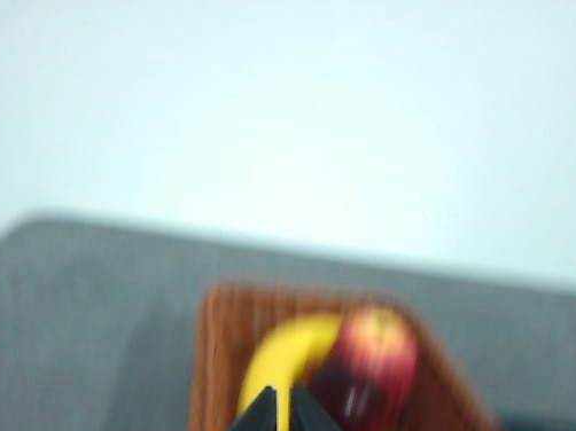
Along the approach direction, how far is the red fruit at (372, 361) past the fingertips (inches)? approx. 9.0 inches
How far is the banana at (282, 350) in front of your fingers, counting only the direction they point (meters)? approx. 0.260 meters
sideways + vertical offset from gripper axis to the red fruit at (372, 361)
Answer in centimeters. right by 6.3 centimeters, then down by 12.0 centimeters
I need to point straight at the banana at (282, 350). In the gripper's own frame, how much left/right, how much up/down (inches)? left by 0.1 inches, then down by 5.1 inches
